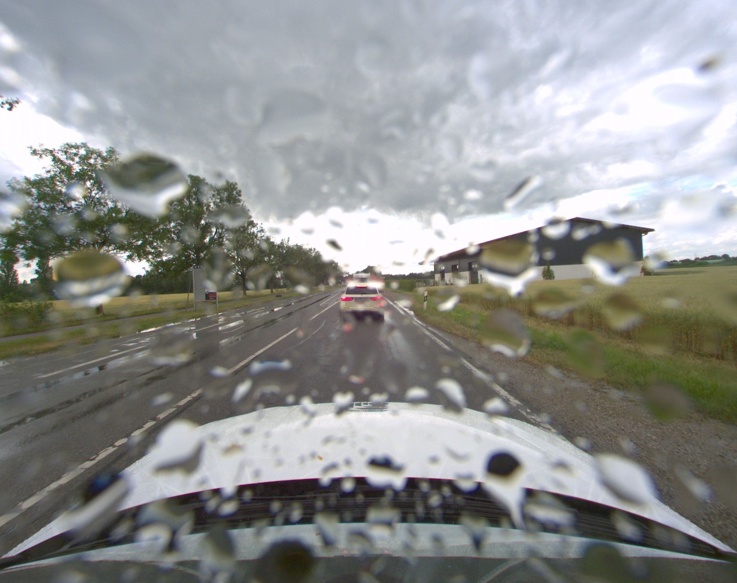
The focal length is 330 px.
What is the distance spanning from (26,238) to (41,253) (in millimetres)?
2695

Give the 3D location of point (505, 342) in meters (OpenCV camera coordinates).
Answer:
(3.10, 1.12, 7.55)

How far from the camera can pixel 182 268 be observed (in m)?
30.7

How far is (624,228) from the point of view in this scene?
54185mm

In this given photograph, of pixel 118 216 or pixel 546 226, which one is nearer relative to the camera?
pixel 118 216

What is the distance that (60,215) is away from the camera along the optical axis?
1738 cm

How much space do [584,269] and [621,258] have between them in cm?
637

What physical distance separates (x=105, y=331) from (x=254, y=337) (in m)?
9.18

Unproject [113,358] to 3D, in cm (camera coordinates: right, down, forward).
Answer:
(-592, 154, 741)

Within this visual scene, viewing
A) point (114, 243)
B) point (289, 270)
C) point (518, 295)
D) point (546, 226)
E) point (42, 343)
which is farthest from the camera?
point (289, 270)

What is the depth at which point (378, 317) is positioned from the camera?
1292 centimetres

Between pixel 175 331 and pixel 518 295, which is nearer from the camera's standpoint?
pixel 175 331

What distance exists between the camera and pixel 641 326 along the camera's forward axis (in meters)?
8.67

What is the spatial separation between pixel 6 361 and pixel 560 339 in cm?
1429

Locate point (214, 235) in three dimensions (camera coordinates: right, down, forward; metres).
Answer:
(-17.02, -6.05, 35.02)

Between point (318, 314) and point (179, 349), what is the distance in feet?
25.4

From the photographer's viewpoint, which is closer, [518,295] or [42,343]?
[42,343]

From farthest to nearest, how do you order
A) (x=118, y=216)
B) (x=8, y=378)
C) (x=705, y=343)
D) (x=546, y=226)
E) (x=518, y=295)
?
1. (x=546, y=226)
2. (x=118, y=216)
3. (x=518, y=295)
4. (x=705, y=343)
5. (x=8, y=378)

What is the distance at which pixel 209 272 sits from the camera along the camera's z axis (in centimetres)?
2327

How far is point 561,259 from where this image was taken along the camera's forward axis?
177 feet

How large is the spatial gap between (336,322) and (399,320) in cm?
237

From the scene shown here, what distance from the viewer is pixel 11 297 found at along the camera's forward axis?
15.9 meters

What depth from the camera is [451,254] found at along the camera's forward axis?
74915 mm
